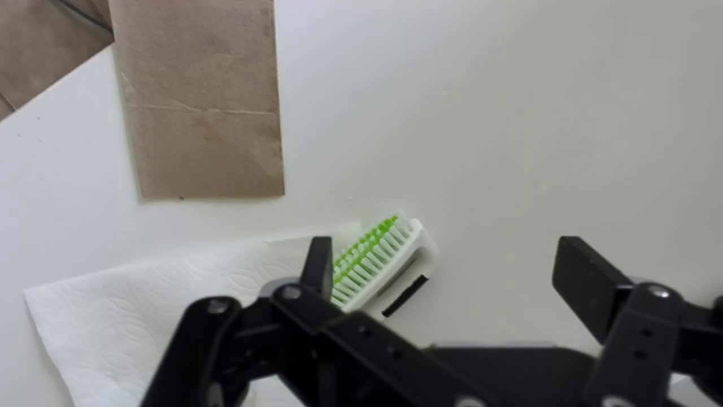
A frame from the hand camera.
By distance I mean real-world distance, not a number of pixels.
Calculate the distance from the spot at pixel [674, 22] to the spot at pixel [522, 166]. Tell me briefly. Roughly 14.5 cm in a straight line.
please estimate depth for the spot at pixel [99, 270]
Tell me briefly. It's 33.0 cm away.
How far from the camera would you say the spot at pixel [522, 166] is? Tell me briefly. 32.8 cm or so.
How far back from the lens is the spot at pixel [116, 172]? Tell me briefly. I'd say 30.6 cm.
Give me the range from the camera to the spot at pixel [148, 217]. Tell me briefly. 31.9 cm, roughly.
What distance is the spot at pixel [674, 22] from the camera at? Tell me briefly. Somewhere near 30.0 cm.
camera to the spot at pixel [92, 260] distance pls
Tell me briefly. The depth is 32.7 cm.
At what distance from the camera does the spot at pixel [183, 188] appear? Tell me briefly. 31.4 cm from the camera.
